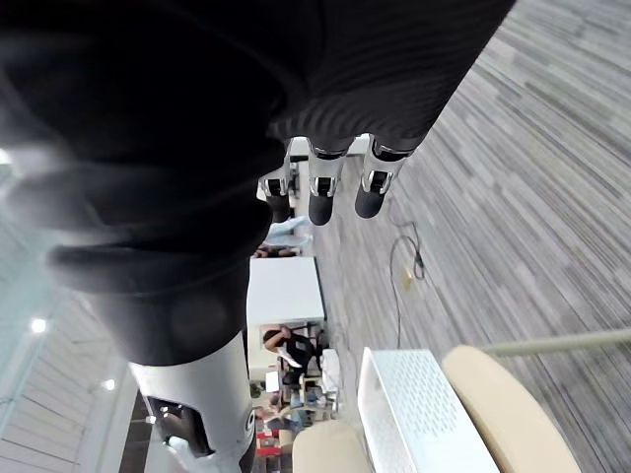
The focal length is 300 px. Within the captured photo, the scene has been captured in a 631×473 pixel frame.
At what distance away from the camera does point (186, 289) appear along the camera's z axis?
0.056m

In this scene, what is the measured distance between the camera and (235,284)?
0.064m

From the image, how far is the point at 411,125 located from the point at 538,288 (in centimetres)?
101.2

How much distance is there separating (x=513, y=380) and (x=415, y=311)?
1373mm

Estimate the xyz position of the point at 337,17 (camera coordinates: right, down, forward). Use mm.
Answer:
(5, -40, 52)

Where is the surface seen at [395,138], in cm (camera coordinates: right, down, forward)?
(2.8, -3.5, 9.3)

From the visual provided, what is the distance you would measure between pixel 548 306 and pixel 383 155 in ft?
3.194

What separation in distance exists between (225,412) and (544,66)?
3.571 ft

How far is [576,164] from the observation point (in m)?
0.721

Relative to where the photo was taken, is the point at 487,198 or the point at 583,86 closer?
the point at 583,86

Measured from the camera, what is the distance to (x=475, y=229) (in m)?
1.117

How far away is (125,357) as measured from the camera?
0.202 ft

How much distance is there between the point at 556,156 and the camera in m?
0.771

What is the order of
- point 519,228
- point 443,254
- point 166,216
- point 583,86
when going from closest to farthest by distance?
point 166,216 → point 583,86 → point 519,228 → point 443,254

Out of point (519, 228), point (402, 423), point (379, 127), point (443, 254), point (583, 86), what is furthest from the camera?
point (443, 254)

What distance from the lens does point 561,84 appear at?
74.0 centimetres

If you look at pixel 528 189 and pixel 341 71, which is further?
pixel 528 189

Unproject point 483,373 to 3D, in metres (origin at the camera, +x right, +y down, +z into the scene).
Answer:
(0.289, 0.206, 0.490)

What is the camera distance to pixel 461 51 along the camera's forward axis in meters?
0.064

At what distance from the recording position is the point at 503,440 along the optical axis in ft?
1.476

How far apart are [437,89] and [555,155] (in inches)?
37.56

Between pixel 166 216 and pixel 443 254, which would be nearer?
pixel 166 216

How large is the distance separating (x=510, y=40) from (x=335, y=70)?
1160mm
